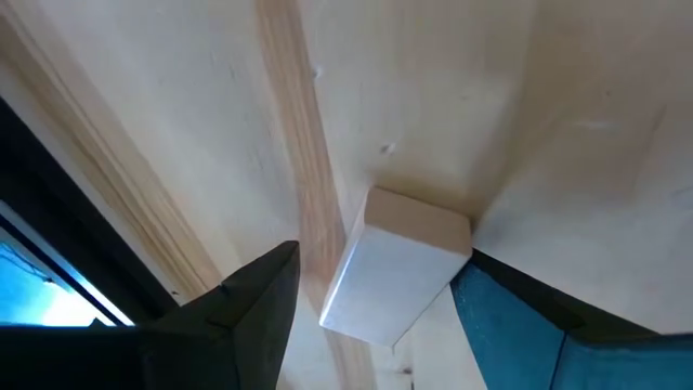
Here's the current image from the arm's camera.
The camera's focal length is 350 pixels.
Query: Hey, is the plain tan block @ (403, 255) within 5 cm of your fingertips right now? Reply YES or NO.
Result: YES
